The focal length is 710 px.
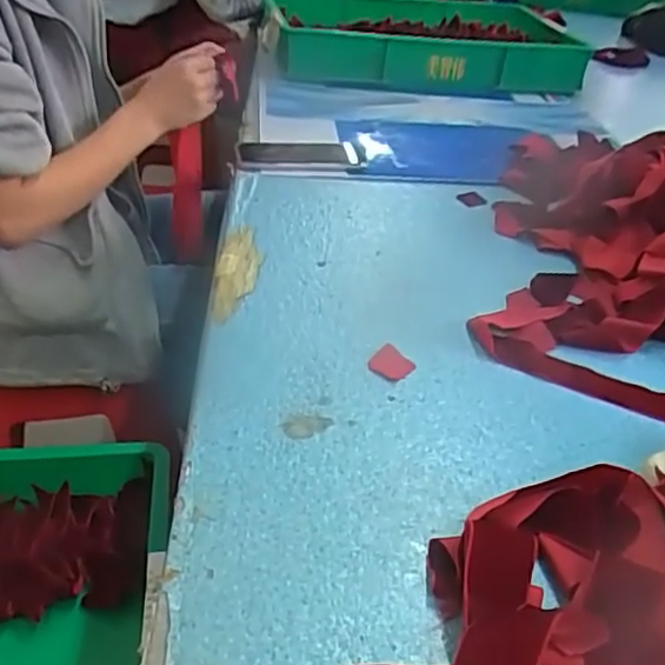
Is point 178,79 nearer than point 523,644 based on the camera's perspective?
No

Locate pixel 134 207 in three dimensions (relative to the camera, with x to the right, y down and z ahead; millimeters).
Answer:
(-261, -160, 992)

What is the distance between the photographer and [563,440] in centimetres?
50.9

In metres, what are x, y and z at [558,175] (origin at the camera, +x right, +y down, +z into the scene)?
(0.286, -0.192, 0.919)

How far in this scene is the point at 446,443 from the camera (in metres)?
0.494

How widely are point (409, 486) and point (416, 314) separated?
8.80 inches

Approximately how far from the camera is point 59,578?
618mm

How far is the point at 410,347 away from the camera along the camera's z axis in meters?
0.594

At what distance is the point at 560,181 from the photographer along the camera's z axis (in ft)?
2.961

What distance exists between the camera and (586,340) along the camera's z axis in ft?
2.014

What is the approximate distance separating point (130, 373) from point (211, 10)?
118.1 centimetres

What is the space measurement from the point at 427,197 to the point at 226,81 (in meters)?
0.270

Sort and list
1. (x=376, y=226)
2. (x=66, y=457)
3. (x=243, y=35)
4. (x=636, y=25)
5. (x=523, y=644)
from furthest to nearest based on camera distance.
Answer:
1. (x=243, y=35)
2. (x=636, y=25)
3. (x=376, y=226)
4. (x=66, y=457)
5. (x=523, y=644)

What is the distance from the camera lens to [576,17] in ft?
6.524

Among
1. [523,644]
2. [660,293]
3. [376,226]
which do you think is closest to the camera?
[523,644]

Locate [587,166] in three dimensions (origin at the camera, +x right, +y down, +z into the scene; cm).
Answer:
(32.1, -20.3, 91.2)

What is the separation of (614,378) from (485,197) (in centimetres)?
37.2

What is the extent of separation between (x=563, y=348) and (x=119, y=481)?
44.5 cm

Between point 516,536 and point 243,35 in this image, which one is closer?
point 516,536

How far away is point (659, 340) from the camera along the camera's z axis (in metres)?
0.606

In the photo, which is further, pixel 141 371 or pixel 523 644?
pixel 141 371

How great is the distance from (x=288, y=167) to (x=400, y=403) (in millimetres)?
489

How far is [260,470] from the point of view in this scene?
0.456m
